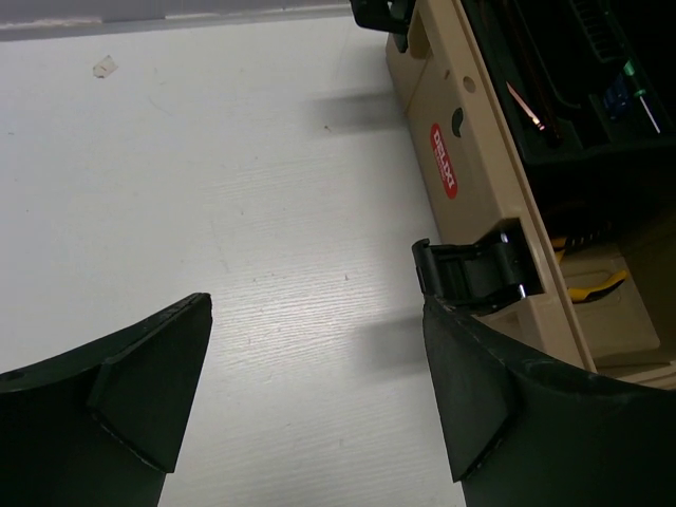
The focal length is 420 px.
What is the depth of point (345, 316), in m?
0.401
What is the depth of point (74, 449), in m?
0.072
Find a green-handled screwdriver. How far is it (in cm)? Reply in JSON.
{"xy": [639, 92], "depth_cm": 36.0}
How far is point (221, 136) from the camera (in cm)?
45.5
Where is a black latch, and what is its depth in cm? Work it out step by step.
Location: (482, 277)
Edges: (419, 282), (533, 264)
Apparent size = √((533 − 419)² + (282 − 264)²) = 115 px
Real size ≈ 7.0 cm
Depth = focal length × real size ÷ apparent size = 420 × 7.0 ÷ 115 = 25.6 cm
